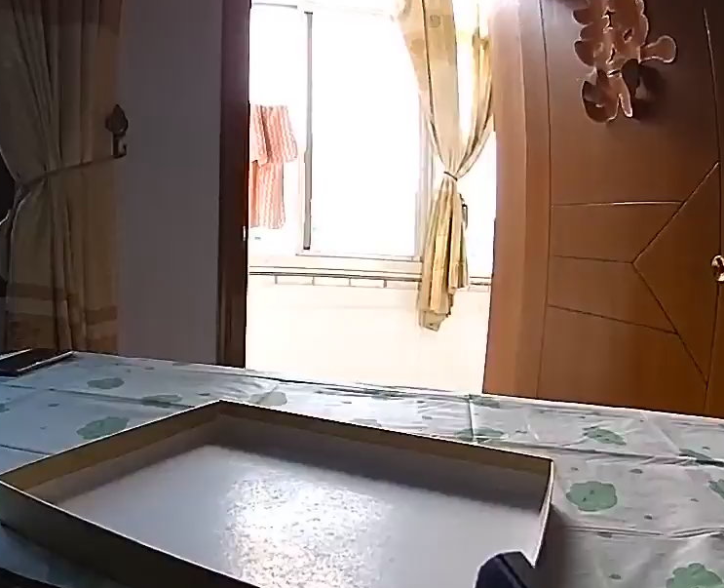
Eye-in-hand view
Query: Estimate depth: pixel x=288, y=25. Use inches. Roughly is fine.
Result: 108 in.
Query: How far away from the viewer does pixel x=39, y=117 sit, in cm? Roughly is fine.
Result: Somewhere near 111 cm.
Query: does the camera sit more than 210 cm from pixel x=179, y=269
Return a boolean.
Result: false
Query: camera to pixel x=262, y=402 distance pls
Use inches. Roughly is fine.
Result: Approximately 25 in.
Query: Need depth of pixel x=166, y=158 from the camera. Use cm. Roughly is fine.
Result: The depth is 127 cm.
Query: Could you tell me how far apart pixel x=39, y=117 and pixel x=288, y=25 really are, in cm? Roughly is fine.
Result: Around 192 cm.
